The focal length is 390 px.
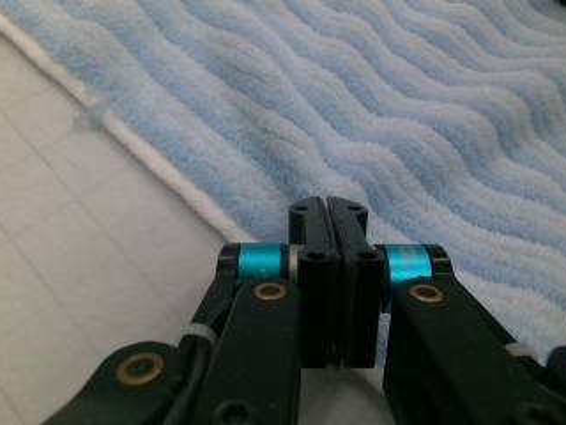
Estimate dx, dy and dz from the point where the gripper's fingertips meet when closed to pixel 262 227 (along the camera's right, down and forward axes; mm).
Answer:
(-17, -3, 6)

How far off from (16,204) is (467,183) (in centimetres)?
15.1

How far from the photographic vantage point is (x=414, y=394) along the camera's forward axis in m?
0.068

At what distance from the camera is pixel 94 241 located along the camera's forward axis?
0.369 ft

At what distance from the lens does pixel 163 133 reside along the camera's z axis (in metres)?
0.135

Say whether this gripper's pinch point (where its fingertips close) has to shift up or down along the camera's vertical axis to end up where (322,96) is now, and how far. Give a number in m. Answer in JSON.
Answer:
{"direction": "up", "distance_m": 0.054}

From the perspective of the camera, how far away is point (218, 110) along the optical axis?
144 mm

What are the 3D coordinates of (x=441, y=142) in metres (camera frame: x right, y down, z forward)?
(0.060, -0.027, 0.145)

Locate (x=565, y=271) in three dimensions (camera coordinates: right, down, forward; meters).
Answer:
(0.093, 0.020, 0.125)

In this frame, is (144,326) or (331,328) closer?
(331,328)

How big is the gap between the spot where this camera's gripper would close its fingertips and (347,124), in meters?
0.055

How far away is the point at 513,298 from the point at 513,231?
1.44 inches

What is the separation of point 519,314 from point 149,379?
9.1 cm

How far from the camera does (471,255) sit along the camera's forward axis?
108 millimetres

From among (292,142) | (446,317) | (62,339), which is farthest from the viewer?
(292,142)

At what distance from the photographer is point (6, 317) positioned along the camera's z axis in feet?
0.326

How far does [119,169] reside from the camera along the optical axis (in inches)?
4.97

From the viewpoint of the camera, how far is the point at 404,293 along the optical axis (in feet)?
0.234

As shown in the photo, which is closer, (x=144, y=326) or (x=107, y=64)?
(x=144, y=326)

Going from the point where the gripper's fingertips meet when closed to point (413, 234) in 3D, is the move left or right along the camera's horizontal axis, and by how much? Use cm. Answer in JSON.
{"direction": "right", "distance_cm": 2.8}

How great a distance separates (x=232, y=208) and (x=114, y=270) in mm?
39

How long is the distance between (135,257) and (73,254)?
0.057 ft

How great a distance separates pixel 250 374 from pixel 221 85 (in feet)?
0.404

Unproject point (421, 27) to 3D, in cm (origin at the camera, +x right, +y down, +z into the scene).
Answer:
(6.7, -9.0, 18.4)

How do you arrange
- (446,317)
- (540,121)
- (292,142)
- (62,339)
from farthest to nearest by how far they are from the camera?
(540,121)
(292,142)
(62,339)
(446,317)

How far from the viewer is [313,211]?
9.6 cm
